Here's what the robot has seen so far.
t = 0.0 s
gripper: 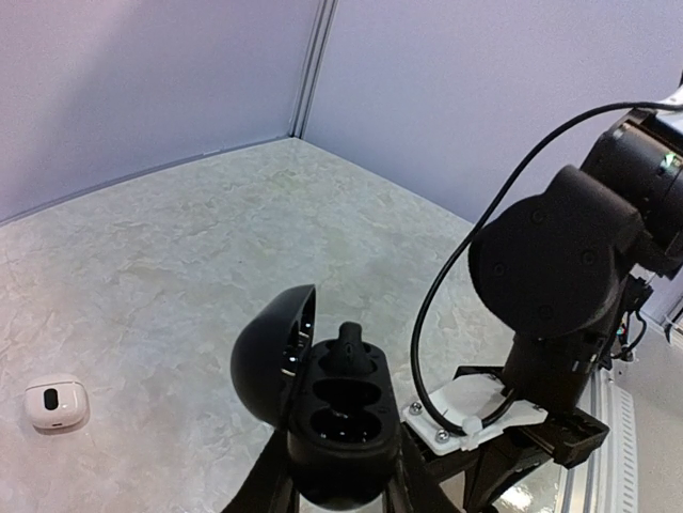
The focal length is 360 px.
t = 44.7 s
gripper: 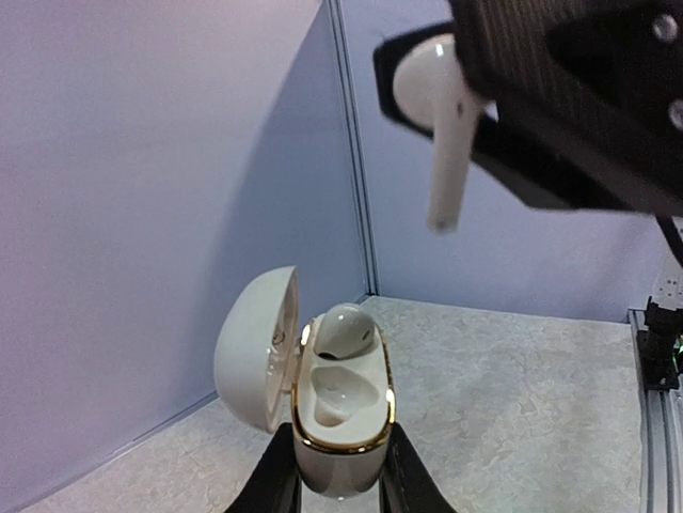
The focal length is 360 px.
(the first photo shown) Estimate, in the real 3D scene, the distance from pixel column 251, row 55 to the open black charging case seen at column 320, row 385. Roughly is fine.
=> roughly 73 cm
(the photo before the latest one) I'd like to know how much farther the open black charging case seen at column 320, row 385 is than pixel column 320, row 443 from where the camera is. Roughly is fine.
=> roughly 2 cm
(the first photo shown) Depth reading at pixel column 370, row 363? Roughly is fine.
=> roughly 9 cm
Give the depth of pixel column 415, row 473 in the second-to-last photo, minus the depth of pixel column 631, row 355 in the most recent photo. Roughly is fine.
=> -46 cm
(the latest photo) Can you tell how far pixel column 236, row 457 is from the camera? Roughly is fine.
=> roughly 48 cm
